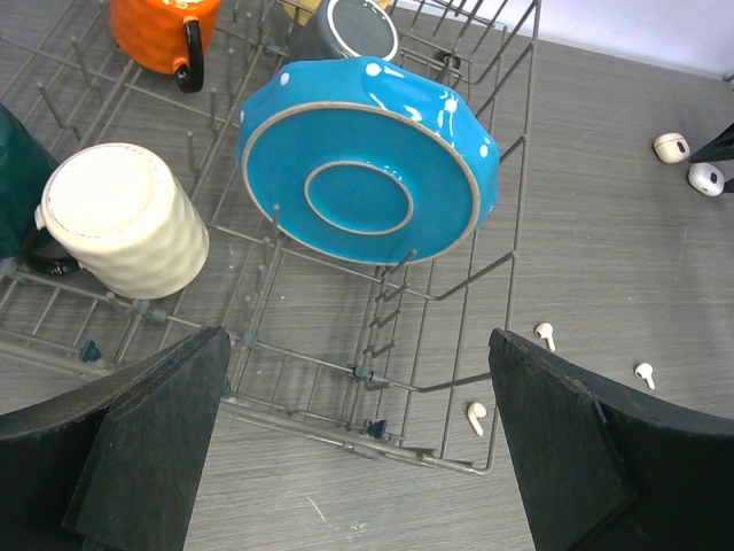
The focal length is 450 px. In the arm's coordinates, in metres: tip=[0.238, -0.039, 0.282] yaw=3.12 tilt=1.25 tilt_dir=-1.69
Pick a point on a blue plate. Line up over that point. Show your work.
Blue plate: at (375, 161)
Going straight down, the gripper lands at: (272, 402)
Gap right in the image ≈ 0.037 m
Gap up in the image ≈ 0.136 m
Image right, in the arm's axes = (cos(yaw), sin(yaw)) = (cos(3.12), sin(3.12)) = (-1.000, 0.022)
Image up, in the arm's axes = (-sin(yaw), cos(yaw)) = (-0.022, -1.000)
Move = gap right * image right + gap up * image up = 0.037 * (-1.000, 0.022) + 0.136 * (-0.022, -1.000) = (-0.040, -0.135) m
Goal = tip + move = (0.238, -0.039) + (-0.040, -0.135) = (0.198, -0.174) m
Length of the move = sqrt((-0.040)^2 + (-0.135)^2) = 0.141 m
Lined up before moving (within 0.02 m)? 0.141 >= 0.02, so no
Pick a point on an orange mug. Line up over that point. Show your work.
Orange mug: at (166, 35)
Going straight down, the gripper lands at: (272, 402)
Gap right in the image ≈ -0.119 m
Gap up in the image ≈ 0.295 m
Image right, in the arm's axes = (cos(yaw), sin(yaw)) = (cos(3.12), sin(3.12)) = (-1.000, 0.022)
Image up, in the arm's axes = (-sin(yaw), cos(yaw)) = (-0.022, -1.000)
Move = gap right * image right + gap up * image up = -0.119 * (-1.000, 0.022) + 0.295 * (-0.022, -1.000) = (0.113, -0.298) m
Goal = tip + move = (0.238, -0.039) + (0.113, -0.298) = (0.351, -0.337) m
Length of the move = sqrt(0.113^2 + (-0.298)^2) = 0.319 m
Lined up before moving (within 0.02 m)? 0.319 >= 0.02, so no
